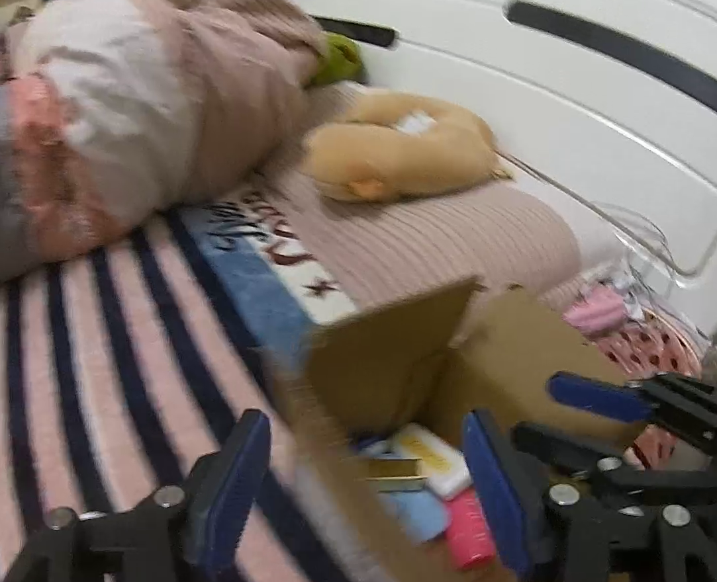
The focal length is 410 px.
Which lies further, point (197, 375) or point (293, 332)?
point (293, 332)

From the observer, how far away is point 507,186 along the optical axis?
569mm

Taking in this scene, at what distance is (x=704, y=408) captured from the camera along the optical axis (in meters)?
0.15

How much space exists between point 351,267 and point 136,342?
0.26 metres

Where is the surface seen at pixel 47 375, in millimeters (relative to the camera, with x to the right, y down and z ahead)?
(-330, 85, 331)

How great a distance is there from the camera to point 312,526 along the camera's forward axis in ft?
0.91

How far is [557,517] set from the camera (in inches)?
2.63

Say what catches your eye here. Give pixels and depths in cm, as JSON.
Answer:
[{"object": "white headboard", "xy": [600, 61], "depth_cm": 52.4}, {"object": "striped blanket", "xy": [71, 392], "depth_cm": 32.5}]

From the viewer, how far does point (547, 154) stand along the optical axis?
65.7cm

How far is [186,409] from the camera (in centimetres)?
34.1

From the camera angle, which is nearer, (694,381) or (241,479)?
(241,479)

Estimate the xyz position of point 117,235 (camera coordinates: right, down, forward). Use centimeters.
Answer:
(-34.9, -8.4, 51.2)

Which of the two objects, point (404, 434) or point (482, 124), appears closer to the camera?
point (404, 434)

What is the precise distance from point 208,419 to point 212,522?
11.66 inches

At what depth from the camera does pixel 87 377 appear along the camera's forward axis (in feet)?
1.12

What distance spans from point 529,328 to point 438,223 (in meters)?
0.23

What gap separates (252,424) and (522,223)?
1.498ft

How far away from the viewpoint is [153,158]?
1.499ft
